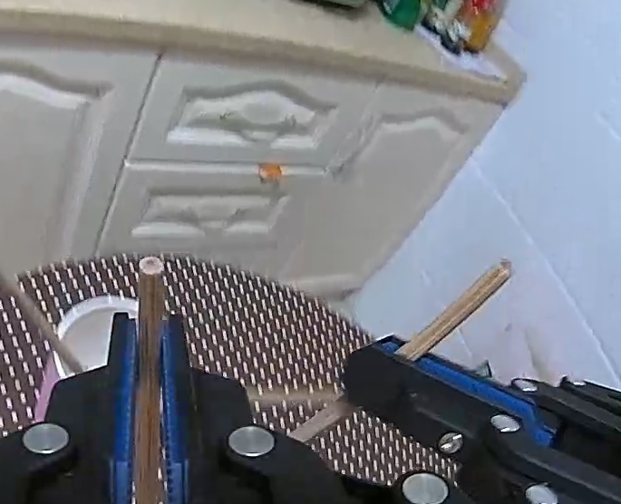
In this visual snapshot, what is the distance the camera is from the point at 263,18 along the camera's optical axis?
76.9 centimetres

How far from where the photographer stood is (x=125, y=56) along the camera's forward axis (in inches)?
25.83

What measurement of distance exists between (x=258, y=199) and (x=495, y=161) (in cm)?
56.0

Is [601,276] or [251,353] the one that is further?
[601,276]

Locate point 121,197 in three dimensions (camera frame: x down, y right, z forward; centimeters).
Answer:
(-8.8, -30.2, 86.3)

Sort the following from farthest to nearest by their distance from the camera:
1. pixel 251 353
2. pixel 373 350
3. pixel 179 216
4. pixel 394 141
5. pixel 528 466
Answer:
pixel 394 141, pixel 179 216, pixel 251 353, pixel 373 350, pixel 528 466

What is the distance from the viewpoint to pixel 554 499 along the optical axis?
0.093 meters

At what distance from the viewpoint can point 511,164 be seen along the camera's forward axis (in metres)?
1.177

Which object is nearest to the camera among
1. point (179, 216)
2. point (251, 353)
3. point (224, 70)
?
point (251, 353)

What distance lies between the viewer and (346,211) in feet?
3.935

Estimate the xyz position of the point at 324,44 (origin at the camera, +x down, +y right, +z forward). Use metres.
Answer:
(-0.304, 0.030, 0.800)

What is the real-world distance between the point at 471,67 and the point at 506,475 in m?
1.093

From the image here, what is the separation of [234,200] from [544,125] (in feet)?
2.206

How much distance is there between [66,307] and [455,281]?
3.463 ft

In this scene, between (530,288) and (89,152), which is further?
(530,288)

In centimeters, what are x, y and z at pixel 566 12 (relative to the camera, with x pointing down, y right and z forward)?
(-46.2, 56.8, 101.2)

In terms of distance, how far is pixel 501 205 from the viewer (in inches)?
47.58

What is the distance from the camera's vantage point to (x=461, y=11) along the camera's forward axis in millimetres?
1065

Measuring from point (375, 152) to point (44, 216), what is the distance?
622mm

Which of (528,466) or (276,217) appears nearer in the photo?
(528,466)

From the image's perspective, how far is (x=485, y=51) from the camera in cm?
117.8

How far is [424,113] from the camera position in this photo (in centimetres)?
104.6

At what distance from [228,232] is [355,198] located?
0.285 m
